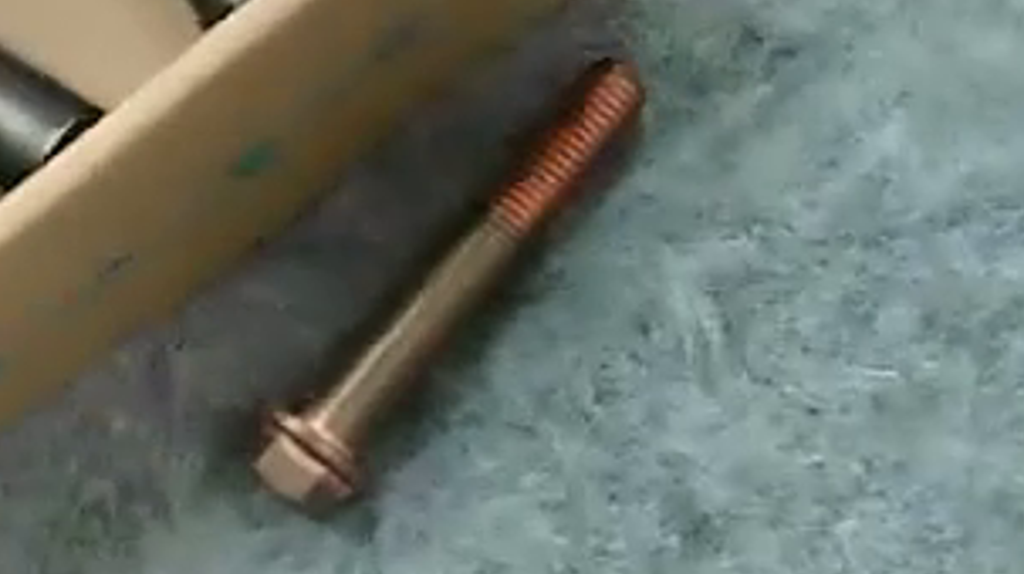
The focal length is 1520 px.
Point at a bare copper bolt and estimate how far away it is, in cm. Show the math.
Location: (309, 457)
Endpoints: (277, 493), (643, 96)
Size in the image = √((643 − 277)² + (493 − 96)²) = 540 px
Actual size ≈ 7.4 cm
Distance from the camera = focal length × actual size ÷ size in the image = 1520 × 7.4 ÷ 540 = 20.8 cm
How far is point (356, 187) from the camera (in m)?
0.22
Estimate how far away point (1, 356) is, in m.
0.20
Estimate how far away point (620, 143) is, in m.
0.21
